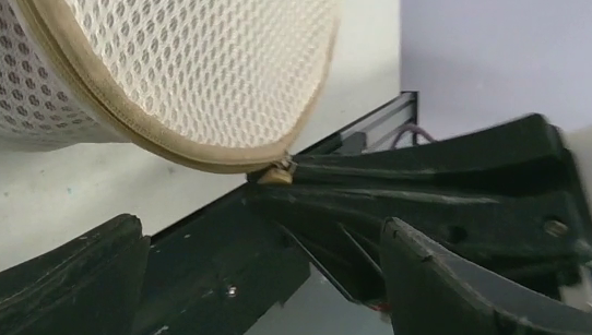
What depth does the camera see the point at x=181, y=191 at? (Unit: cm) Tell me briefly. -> The camera depth at the point at x=181, y=191 is 33.2 cm.
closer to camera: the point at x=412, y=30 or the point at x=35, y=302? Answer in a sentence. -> Of the point at x=412, y=30 and the point at x=35, y=302, the camera is closer to the point at x=35, y=302.
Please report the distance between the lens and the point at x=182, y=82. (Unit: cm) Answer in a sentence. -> The estimated depth of the point at x=182, y=82 from the camera is 13.0 cm.
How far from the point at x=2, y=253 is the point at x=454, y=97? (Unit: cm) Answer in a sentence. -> Measured in 3D, the distance from the point at x=454, y=97 to the point at x=2, y=253 is 64.4 cm.
